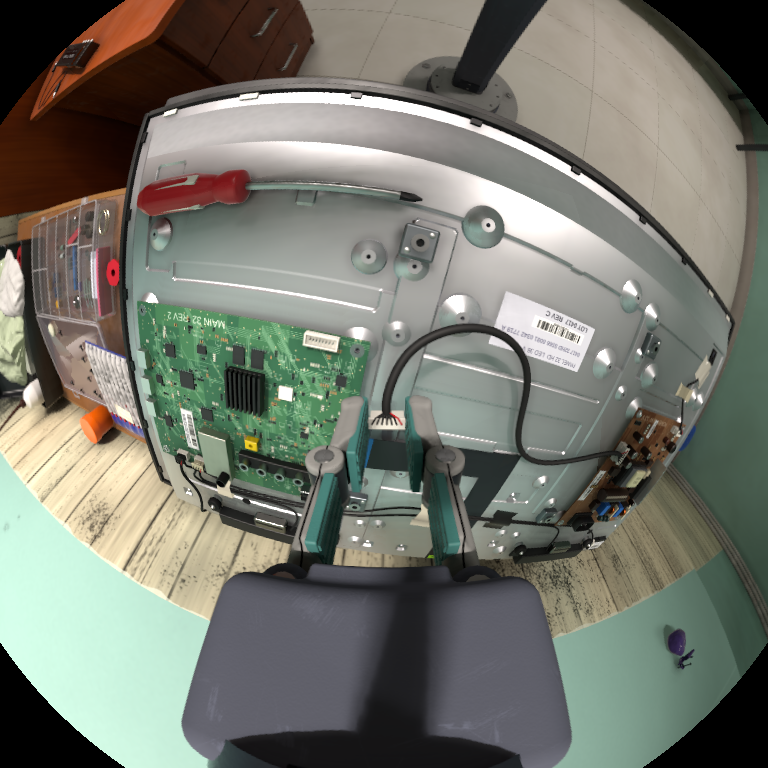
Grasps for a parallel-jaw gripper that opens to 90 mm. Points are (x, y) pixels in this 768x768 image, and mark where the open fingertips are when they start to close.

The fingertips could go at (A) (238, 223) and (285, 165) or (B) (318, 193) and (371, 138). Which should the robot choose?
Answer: A

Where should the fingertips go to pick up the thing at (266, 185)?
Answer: [[254, 221], [265, 156]]

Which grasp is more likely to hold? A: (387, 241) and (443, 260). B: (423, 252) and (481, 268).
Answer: A

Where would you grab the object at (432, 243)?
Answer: [[379, 242], [450, 264]]

